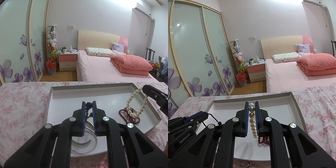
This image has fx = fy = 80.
Determine whether the spot at <54, 106> is located at a distance greater than 45 cm from the camera. -> Nope.
how far is the spot at <93, 98> from the spot at <106, 28> in real life
[cm] Leave out the unit. -> 219.4
Can you tell how far the spot at <52, 22> is from the camera? [cm] Leave out the unit. -> 145.3
What is the distance between the spot at <95, 99> and the spot at <127, 117>, measured point to point? [cm] Leave out the unit. -> 12.1
Compared with the spot at <128, 48>, is the spot at <127, 117> farther from the camera? -> Nope.
